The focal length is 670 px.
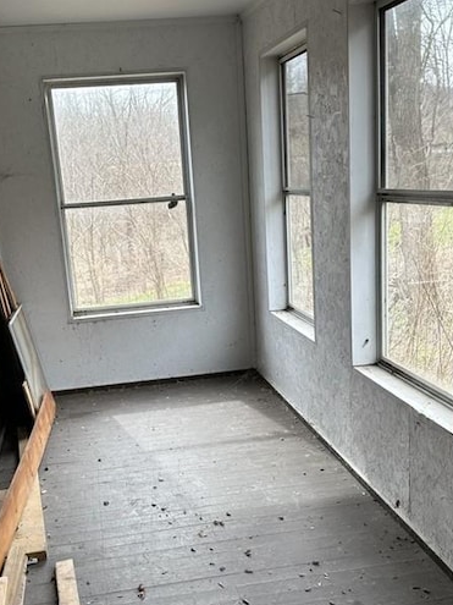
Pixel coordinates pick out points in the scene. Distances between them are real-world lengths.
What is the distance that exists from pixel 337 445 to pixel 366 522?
2.41ft

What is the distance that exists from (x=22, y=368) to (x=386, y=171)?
267 cm

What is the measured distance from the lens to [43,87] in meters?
4.84

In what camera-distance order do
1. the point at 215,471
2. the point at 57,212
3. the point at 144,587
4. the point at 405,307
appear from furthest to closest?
the point at 57,212
the point at 215,471
the point at 405,307
the point at 144,587

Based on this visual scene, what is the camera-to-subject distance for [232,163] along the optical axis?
518 cm

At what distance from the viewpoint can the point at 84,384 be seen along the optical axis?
5265 mm

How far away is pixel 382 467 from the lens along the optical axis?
125 inches

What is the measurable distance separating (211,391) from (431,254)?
8.59ft

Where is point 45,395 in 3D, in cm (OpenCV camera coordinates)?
(-131, 67, 476)

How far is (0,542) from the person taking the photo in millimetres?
2697

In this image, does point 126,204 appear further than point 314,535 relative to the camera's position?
Yes

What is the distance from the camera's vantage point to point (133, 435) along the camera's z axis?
4294mm

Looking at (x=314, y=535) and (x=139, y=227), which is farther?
(x=139, y=227)

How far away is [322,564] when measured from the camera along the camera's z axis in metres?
2.74

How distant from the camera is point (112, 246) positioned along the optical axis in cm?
517

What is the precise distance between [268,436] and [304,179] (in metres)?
1.62

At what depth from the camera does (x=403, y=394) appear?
9.76 ft

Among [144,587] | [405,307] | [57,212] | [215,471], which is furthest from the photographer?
[57,212]

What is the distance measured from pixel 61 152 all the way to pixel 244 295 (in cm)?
178

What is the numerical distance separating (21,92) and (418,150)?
3101 millimetres

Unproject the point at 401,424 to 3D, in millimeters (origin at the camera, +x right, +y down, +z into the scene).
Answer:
(757, 534, 2952)

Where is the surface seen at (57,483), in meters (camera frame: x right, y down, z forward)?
(-0.94, 1.01, 3.63)
